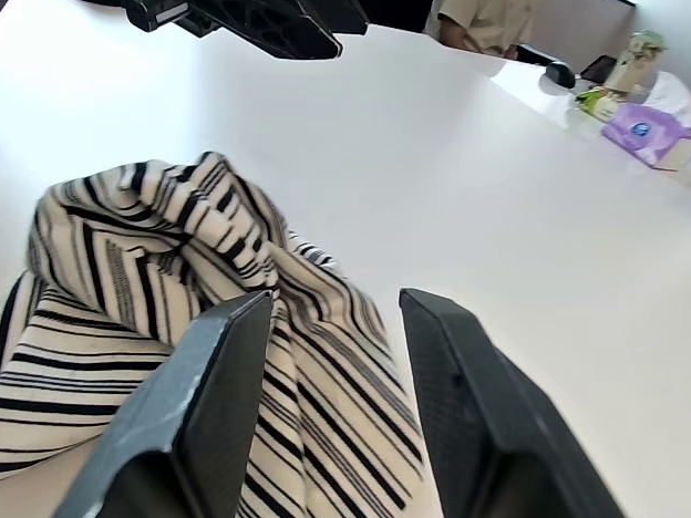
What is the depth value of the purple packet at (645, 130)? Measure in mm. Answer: 623 millimeters
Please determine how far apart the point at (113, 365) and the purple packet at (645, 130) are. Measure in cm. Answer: 85 centimeters
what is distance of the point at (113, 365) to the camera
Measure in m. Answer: 0.15 meters
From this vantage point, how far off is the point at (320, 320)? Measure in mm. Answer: 196 millimeters
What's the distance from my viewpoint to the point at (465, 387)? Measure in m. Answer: 0.06 meters
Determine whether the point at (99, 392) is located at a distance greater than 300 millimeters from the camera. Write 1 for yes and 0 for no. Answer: 0
